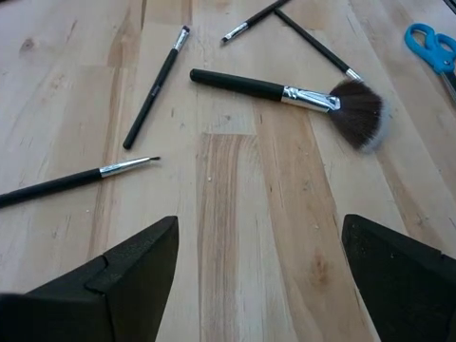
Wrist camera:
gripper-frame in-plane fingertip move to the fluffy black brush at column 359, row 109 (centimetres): right by 8.2, up by 2.3
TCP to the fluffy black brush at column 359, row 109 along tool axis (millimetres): 131
